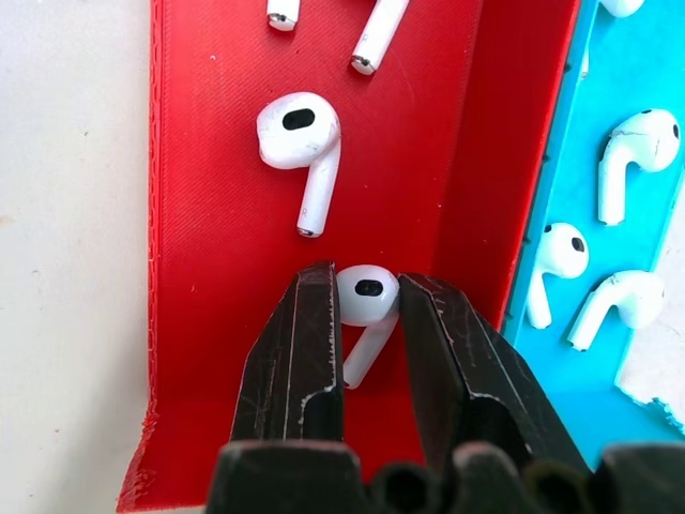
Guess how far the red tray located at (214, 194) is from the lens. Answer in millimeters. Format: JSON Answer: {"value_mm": 95}
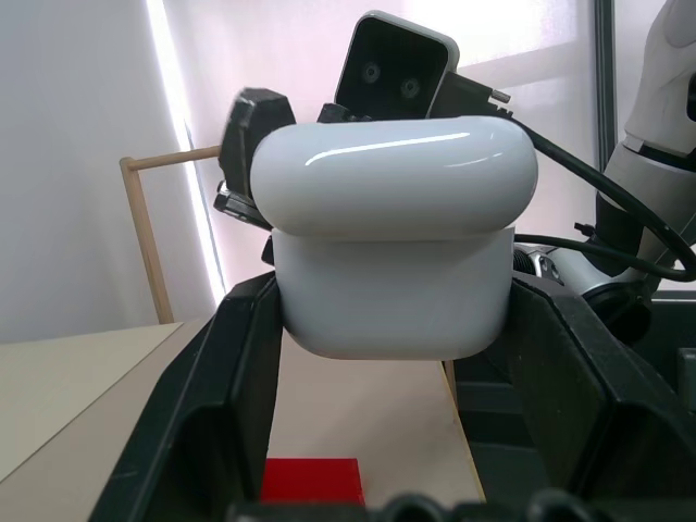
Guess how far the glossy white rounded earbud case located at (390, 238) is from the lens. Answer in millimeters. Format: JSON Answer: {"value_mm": 81}
